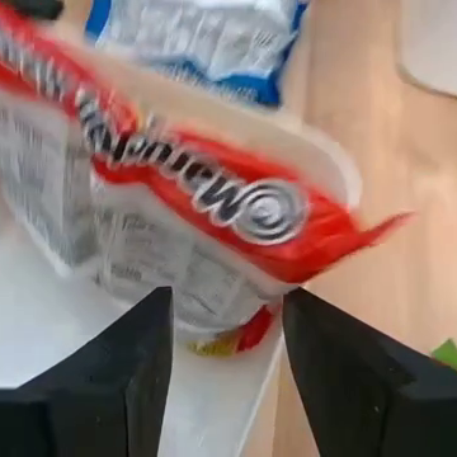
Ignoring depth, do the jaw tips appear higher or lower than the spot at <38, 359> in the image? Higher.
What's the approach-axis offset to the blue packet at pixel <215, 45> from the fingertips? 183 mm.
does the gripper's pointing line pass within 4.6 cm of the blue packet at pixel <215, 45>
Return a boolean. False
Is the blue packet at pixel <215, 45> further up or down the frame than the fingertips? Up.
